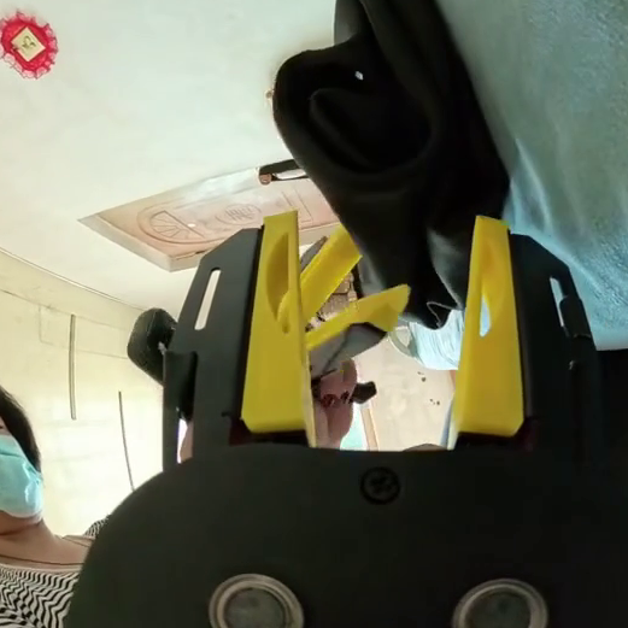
Estimate how far from the lens the surface at 128,65 is. Tell me briefly. 36.5 inches or so.
Checking: how far is the surface at 603,187 from my camera right now? Tell me briefly. Looks like 3.3 inches.
Please identify which of the surface at 398,392 and the surface at 241,105 is nearest the camera. Tell me briefly. Looks like the surface at 241,105.
Is the surface at 269,203 more remote from the camera than the surface at 303,37? (Y/N) Y
Checking: how far is the surface at 398,392 from the surface at 241,105? Tell me briefly. Straight line: 120.2 inches.
Looking at this photo, what's the depth of the surface at 193,76? Answer in a sentence. The depth is 40.6 inches.
Not the pixel distance, the real one: how far is the surface at 193,76 from the surface at 603,187? Tell me briefly. 54.2 inches
